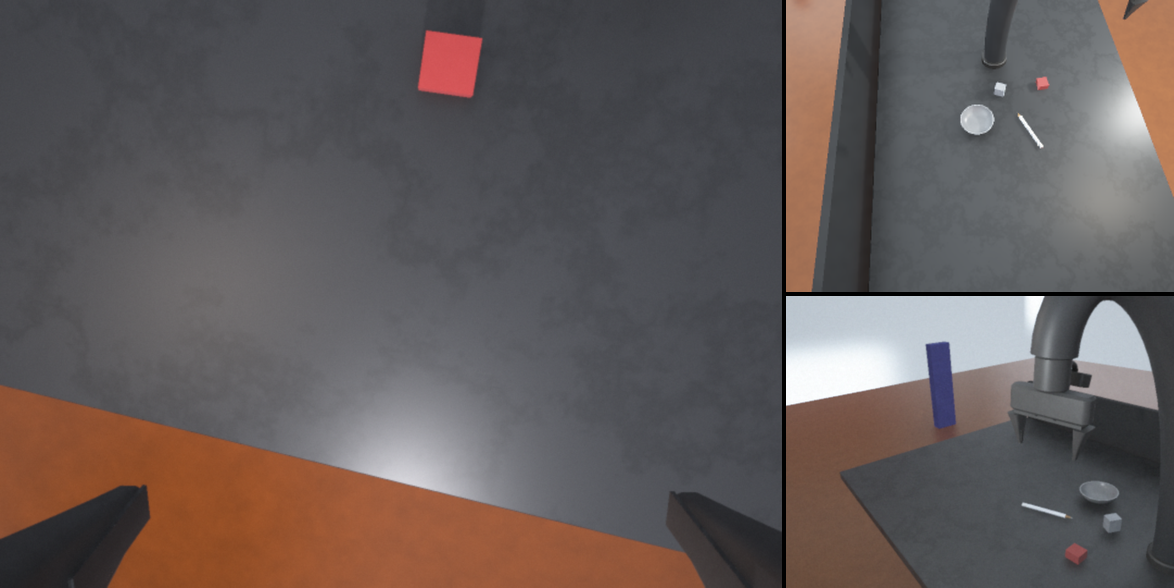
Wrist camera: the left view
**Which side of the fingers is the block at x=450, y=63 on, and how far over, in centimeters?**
To line the gripper up with the block at x=450, y=63, it needs to move 2.6 centimeters right.

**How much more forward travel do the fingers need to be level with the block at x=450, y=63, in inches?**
The approach depth from the fingertips to the block at x=450, y=63 is about 10.7 inches.

